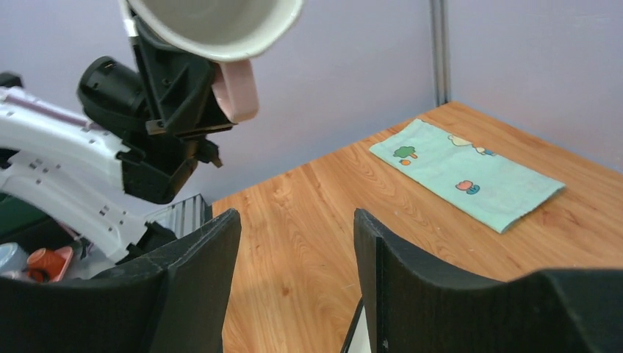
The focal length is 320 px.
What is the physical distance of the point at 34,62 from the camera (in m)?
0.599

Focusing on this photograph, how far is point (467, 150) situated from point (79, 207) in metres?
0.696

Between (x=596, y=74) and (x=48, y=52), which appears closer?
(x=596, y=74)

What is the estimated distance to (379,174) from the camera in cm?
70.0

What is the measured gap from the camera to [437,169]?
0.647 m

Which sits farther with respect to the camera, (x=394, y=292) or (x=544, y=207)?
(x=544, y=207)

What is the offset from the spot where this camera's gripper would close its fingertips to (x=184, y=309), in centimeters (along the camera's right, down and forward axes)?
(-2.7, 1.6, -6.7)

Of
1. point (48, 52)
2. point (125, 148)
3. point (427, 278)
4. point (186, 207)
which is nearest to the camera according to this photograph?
point (427, 278)

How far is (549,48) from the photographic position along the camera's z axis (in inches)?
22.05

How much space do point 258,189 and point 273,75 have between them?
0.276 metres

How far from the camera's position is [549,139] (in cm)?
63.1

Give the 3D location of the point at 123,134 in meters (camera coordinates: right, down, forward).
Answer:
(-0.197, -0.042, 0.334)

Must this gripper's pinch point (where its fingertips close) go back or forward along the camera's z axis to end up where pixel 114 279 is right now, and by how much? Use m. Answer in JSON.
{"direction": "back", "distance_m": 0.083}

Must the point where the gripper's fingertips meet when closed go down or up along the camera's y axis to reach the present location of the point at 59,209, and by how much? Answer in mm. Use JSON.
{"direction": "down", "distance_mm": 27}

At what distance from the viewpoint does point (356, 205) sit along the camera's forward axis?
64.2cm

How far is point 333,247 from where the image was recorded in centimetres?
57.1

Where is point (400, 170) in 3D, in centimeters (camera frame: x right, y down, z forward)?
(20.0, -0.8, 68.4)

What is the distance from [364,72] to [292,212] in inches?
15.83

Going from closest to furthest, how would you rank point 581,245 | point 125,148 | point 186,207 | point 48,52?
point 125,148 → point 581,245 → point 48,52 → point 186,207

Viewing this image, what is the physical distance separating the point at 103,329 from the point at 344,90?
80.4 centimetres

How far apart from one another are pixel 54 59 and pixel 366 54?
66.4cm

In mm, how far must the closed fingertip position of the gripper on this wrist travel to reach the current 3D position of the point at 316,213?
513

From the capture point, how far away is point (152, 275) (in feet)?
0.233

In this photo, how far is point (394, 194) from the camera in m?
0.638

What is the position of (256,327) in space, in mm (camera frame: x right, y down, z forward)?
(-81, 237, 487)

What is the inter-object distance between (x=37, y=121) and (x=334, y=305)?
0.449 m

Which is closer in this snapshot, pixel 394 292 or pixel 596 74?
pixel 394 292
